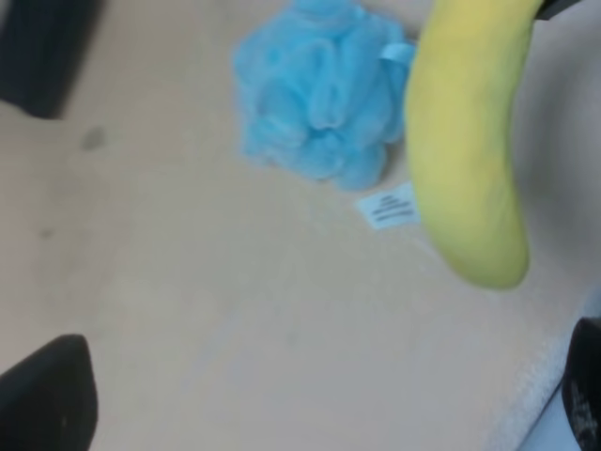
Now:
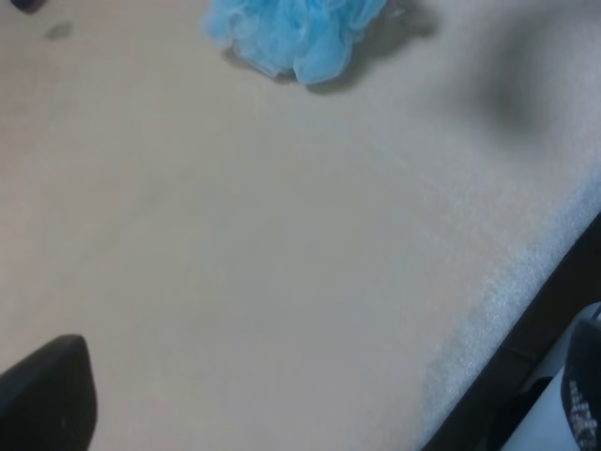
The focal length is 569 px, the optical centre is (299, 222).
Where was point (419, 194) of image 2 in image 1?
[460, 293]
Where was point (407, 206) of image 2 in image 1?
[449, 307]
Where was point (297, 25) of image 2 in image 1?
[332, 156]
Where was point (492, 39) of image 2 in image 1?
[524, 100]
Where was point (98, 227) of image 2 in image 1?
[185, 356]
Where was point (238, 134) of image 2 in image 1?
[288, 244]
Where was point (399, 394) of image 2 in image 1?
out of view
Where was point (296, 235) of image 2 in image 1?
[355, 347]
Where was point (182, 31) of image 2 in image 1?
[212, 125]
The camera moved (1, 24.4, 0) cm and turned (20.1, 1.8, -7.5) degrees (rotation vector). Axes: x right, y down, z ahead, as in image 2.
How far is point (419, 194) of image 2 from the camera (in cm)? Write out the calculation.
In image 1: (460, 293)
Lens distortion: small
Without the rotation = (460, 293) rotated by (-20.1, -1.8, 7.5) degrees = (433, 535)
Parallax in y = 535 − 194 = 341 px
Pixels from centre = 535 − 222 = 313 px
Depth = (focal length × move down − pixels from centre × move ahead) ÷ parallax = (569 × 24.4 − 313 × 0) ÷ 341 = (13883.6 − 0) ÷ 341 = 13883.6 ÷ 341 = 40.7 cm
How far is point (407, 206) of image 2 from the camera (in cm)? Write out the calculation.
In image 1: (449, 307)
Lens distortion: small
Without the rotation = (449, 307) rotated by (-20.1, -1.8, 7.5) degrees = (420, 551)
Parallax in y = 551 − 206 = 345 px
Pixels from centre = 551 − 222 = 329 px
Depth = (focal length × move down − pixels from centre × move ahead) ÷ parallax = (569 × 24.4 − 329 × 0) ÷ 345 = (13883.6 − 0) ÷ 345 = 13883.6 ÷ 345 = 40.2 cm
